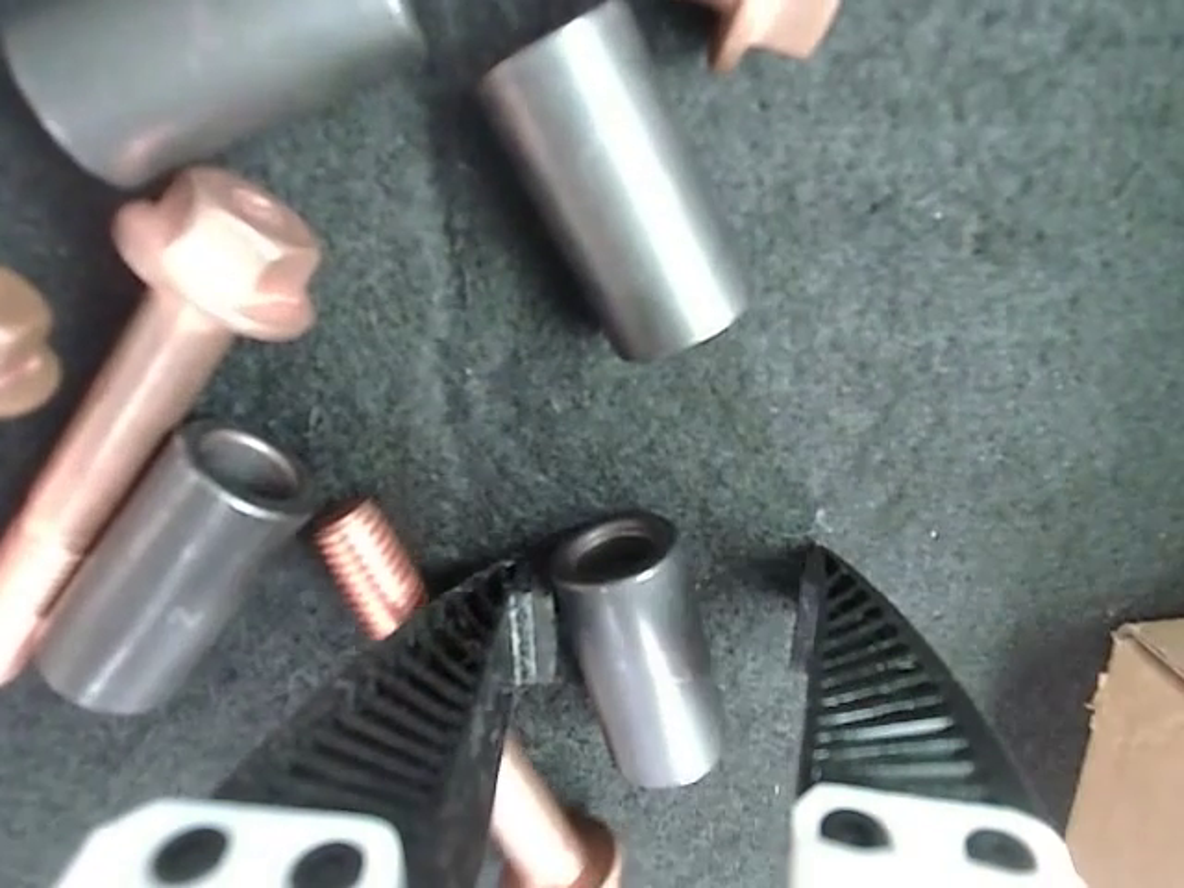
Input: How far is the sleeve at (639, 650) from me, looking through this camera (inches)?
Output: 4.9 in
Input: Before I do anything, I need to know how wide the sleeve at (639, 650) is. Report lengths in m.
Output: 0.020 m
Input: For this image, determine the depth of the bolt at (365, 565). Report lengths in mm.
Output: 118 mm
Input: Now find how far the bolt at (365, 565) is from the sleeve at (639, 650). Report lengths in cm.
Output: 4.2 cm
